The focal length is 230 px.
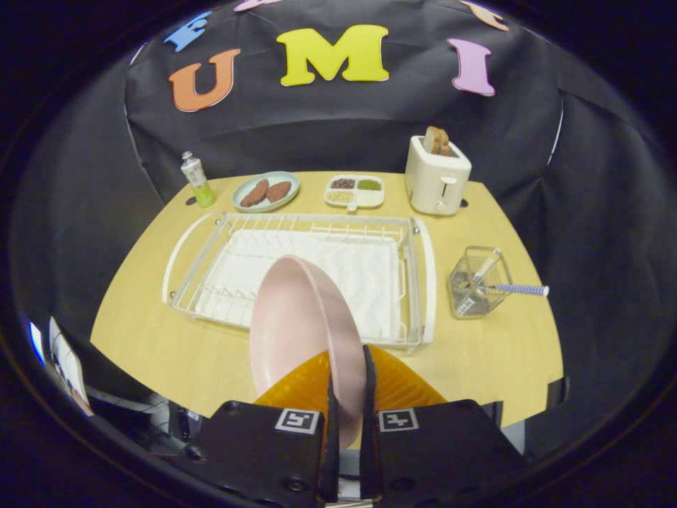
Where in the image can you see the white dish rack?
(420, 282)

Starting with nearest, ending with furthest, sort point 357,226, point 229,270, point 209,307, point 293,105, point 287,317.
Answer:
point 287,317 → point 209,307 → point 229,270 → point 357,226 → point 293,105

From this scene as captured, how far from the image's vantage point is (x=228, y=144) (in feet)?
2.202

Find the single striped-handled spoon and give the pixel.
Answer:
(519, 288)

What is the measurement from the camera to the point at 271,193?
0.613 meters

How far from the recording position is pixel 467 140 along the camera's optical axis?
61.9 cm

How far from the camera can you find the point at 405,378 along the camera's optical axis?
9.6cm

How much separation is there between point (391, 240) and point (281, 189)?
37.2cm

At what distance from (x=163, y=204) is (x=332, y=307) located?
108.7cm

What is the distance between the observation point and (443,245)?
1.510ft

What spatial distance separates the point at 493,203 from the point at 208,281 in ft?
2.622

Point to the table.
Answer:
(142, 339)

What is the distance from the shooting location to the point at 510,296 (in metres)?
0.355

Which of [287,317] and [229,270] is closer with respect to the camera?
[287,317]

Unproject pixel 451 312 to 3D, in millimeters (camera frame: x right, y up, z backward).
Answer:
(196, -118, -349)

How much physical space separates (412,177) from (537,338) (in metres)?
0.539

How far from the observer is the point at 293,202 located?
1.958ft

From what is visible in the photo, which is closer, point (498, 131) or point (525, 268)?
point (525, 268)

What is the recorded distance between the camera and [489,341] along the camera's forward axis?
29.9cm

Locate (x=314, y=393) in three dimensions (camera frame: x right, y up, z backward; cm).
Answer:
(-1.3, -7.7, -8.9)
